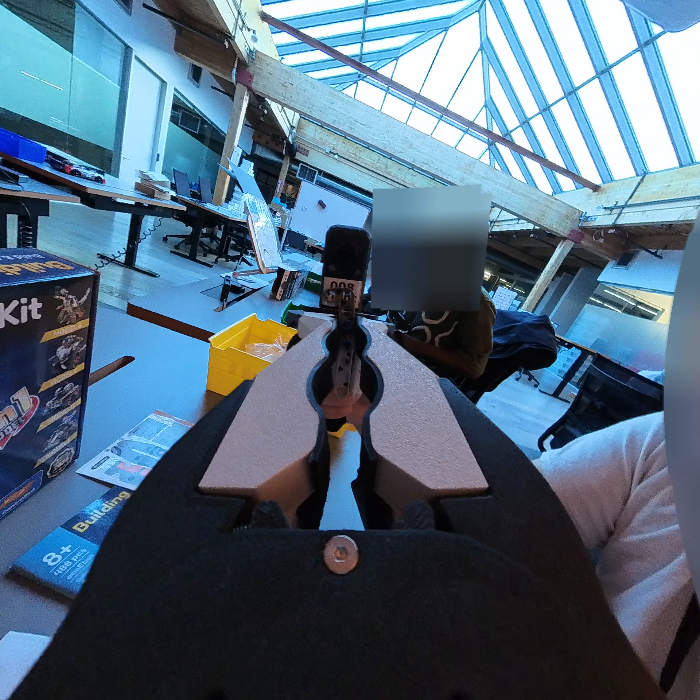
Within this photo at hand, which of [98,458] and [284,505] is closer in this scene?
[284,505]

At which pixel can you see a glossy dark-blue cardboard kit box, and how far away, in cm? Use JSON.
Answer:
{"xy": [36, 375], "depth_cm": 23.6}

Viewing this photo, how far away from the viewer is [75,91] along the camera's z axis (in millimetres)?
3871

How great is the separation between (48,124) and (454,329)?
5670 millimetres

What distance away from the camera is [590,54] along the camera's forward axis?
13.983 ft

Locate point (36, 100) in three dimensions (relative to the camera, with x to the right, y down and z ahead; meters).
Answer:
(-3.744, -2.978, 3.505)

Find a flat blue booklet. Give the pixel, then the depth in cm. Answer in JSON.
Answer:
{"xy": [72, 549], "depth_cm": 25.6}

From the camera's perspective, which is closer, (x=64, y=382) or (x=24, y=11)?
(x=64, y=382)

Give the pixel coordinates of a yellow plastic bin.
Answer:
[242,352]

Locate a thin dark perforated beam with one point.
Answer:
(343,356)

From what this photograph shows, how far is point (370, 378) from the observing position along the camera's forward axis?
0.102 metres

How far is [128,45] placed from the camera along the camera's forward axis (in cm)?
429.4

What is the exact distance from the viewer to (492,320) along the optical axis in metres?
1.102

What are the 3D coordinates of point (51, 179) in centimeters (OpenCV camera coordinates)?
(-175.8, -100.4, 173.1)

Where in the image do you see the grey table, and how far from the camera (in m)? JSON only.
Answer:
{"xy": [151, 363], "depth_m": 0.543}

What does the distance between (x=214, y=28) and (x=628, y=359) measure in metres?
8.502

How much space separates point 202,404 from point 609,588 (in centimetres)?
57.7

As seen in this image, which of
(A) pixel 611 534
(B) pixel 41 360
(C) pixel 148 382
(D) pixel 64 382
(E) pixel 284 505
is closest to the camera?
(E) pixel 284 505

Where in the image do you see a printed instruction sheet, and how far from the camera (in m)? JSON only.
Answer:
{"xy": [128, 450], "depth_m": 0.366}

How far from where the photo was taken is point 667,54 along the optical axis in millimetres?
3611

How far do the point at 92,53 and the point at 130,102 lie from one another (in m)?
0.796

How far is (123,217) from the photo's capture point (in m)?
4.738

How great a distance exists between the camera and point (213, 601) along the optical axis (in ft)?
0.148
